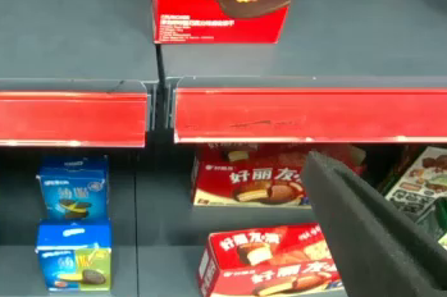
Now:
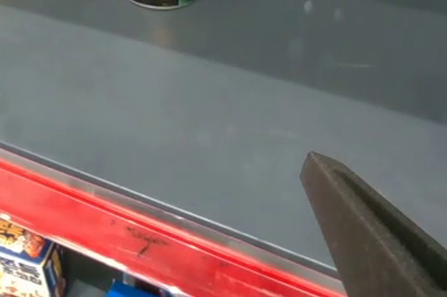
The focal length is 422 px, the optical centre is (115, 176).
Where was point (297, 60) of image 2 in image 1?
out of view
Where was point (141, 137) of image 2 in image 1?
out of view
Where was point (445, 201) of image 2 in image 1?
[45, 29]
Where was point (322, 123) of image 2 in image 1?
out of view
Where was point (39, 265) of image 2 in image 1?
out of view
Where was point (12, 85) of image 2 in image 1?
out of view
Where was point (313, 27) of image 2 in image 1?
out of view
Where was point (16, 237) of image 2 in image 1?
out of view
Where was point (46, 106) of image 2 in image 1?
out of view
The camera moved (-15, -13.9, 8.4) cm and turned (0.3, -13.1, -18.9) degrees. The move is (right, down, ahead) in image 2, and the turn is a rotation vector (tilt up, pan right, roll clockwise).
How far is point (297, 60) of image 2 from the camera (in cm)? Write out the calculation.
Match in image 1: out of view, so can't triangulate
Depth by eye ≈ 35.1 cm
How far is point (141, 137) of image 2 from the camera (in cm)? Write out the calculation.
Match in image 1: out of view, so can't triangulate
Depth by eye ≈ 29.5 cm
